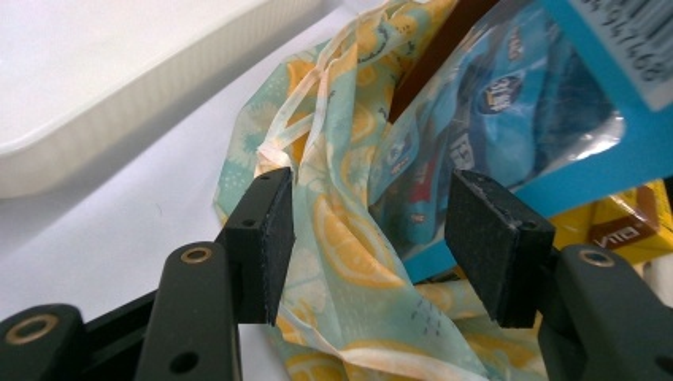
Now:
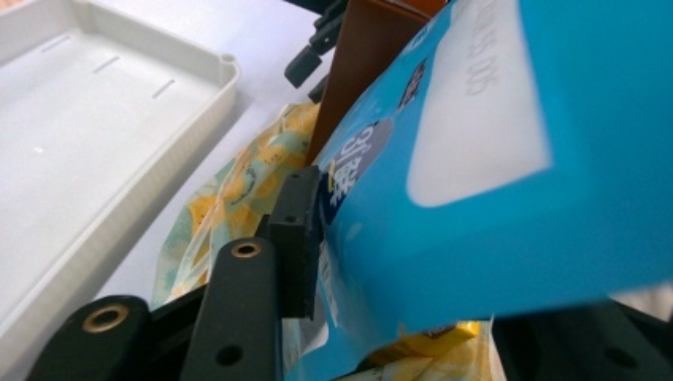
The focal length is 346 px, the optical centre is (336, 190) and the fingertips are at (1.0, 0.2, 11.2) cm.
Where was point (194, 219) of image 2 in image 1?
[293, 79]
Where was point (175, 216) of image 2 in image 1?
[264, 77]
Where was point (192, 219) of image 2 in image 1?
[291, 79]
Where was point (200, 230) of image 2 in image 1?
[300, 92]
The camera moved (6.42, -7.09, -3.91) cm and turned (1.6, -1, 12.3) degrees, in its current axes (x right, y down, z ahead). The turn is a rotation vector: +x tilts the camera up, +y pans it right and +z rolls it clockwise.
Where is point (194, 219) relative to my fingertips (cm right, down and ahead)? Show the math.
Same point in image 1: (293, 79)
Lens distortion: small
Corrected for the turn = (293, 79) rotated by (-1.6, 1, -12.3) degrees = (278, 101)
Parallax in y = 101 - 219 = -118 px
Pixels from centre = 101 - 190 = -89 px
Depth = (focal length × move down - pixels from centre × move ahead) / parallax = (346 × (-7.09) - (-89) × (-3.91)) / (-118) = (-2453.14 - 347.99) / (-118) = -2801.13 / (-118) = 23.7 cm
Right of the camera = (x - centre x) × depth / focal length = (194 - 336) × 23.7 / 346 = -9.7 cm
Down from the camera = (y - centre y) × depth / focal length = (219 - 190) × 23.7 / 346 = 2.0 cm
From the fingertips = (right, down, depth) - fingertips = (-9.7, 2.0, 23.7) - (1.0, 0.2, 11.2) = (-10.7, 1.8, 12.5) cm
Between the fingers? no
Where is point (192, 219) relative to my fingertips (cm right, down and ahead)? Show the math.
Same point in image 1: (291, 79)
Lens distortion: small
Corrected for the turn = (291, 79) rotated by (-1.6, 1, -12.3) degrees = (276, 101)
Parallax in y = 101 - 219 = -118 px
Pixels from centre = 101 - 190 = -89 px
Depth = (focal length × move down - pixels from centre × move ahead) / parallax = (346 × (-7.09) - (-89) × (-3.91)) / (-118) = (-2453.14 - 347.99) / (-118) = -2801.13 / (-118) = 23.7 cm
Right of the camera = (x - centre x) × depth / focal length = (192 - 336) × 23.7 / 346 = -9.9 cm
Down from the camera = (y - centre y) × depth / focal length = (219 - 190) × 23.7 / 346 = 2.0 cm
From the fingertips = (right, down, depth) - fingertips = (-9.9, 2.0, 23.7) - (1.0, 0.2, 11.2) = (-10.9, 1.8, 12.5) cm
Between the fingers? no
